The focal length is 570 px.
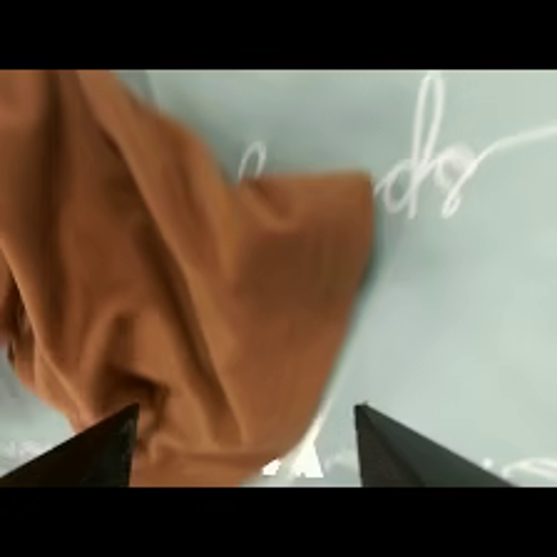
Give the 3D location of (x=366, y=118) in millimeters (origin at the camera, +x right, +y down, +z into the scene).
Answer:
(41, -64, 189)

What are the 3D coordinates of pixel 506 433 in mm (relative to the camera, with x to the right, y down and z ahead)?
(95, 45, 206)

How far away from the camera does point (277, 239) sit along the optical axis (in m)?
0.208

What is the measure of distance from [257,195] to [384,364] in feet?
0.265

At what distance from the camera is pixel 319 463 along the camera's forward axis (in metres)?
0.256

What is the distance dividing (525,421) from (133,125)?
0.180 m

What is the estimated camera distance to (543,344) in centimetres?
18.8

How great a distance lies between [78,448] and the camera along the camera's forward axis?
0.154m

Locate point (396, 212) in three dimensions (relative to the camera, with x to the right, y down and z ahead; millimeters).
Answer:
(53, -33, 195)

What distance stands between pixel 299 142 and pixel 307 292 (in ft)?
0.179

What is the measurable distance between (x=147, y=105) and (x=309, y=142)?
0.068 meters

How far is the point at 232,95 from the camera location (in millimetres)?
210

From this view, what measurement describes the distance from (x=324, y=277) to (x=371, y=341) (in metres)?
0.032

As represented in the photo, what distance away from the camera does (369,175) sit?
0.635 feet

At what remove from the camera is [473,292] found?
0.193 meters

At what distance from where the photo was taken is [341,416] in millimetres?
239

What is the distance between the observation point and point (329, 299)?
0.216 metres

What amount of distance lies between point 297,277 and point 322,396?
58 millimetres
